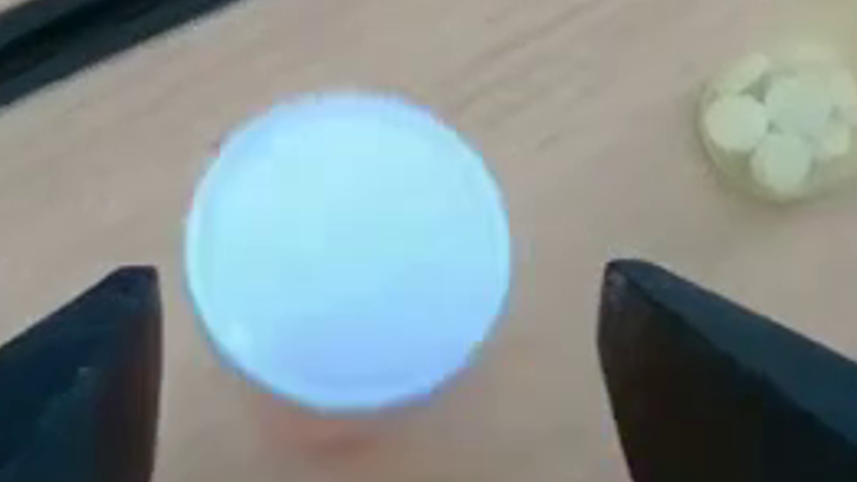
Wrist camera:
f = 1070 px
### Looking at the picture, what's the actual width of the white-capped pinkish bottle at <349, 257>? Answer in inches.
1.0

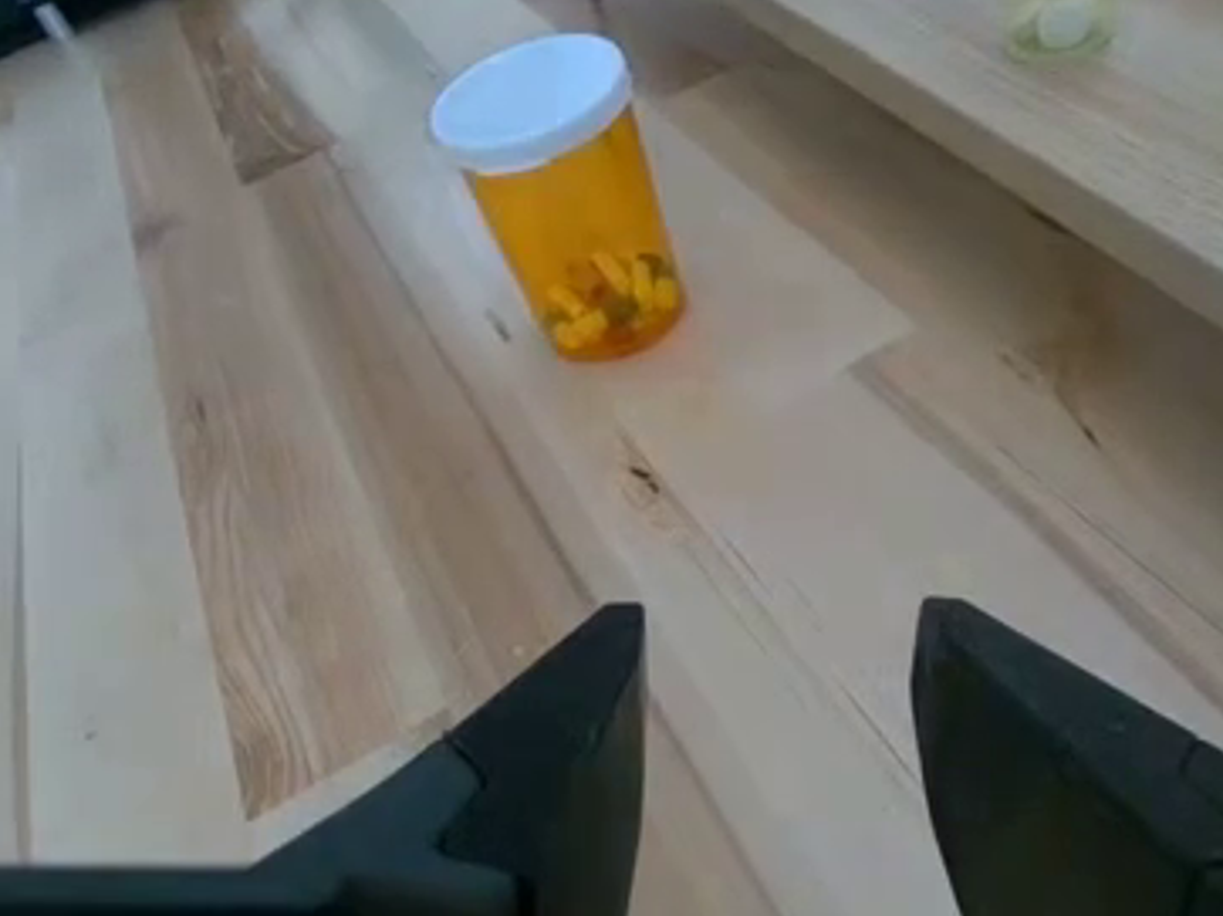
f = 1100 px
### Looking at the picture, what's the actual width of the orange bottle at <569, 201>? Answer in inches.
1.6

